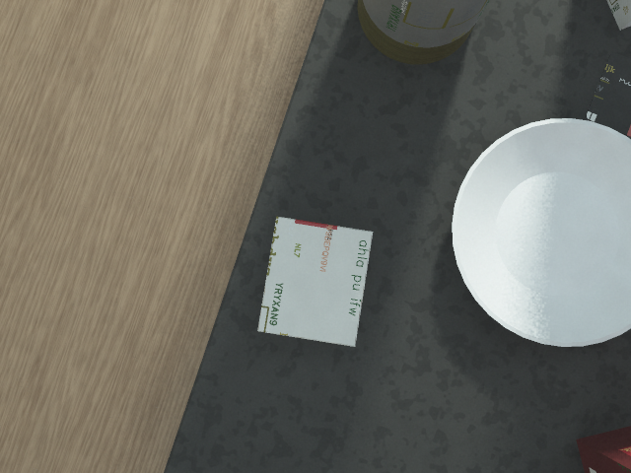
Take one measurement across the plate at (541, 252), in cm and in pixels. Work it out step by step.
Actual size ≈ 15.3 cm
Opposite edges: (541, 121), (541, 342)
Apparent size = 342 - 121 = 221 px
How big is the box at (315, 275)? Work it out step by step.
Actual size ≈ 7.8 cm
Opposite edges: (306, 338), (324, 224)
Apparent size = sqrt((324 - 306)^2 + (338 - 224)^2) = 115 px
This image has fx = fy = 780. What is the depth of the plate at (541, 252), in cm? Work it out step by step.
Distance from the camera = focal length * actual size / apparent size = 780 * 15.3 / 221 = 54.0 cm
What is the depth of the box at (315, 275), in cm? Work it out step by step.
Distance from the camera = focal length * actual size / apparent size = 780 * 7.8 / 115 = 52.9 cm
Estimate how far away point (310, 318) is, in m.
0.53
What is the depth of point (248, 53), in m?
1.42
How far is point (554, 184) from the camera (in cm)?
56.6
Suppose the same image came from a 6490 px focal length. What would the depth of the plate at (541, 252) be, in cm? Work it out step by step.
Distance from the camera = focal length * actual size / apparent size = 6490 * 15.3 / 221 = 449.3 cm
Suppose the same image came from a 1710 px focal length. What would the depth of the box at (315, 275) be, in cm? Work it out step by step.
Distance from the camera = focal length * actual size / apparent size = 1710 * 7.8 / 115 = 116.0 cm
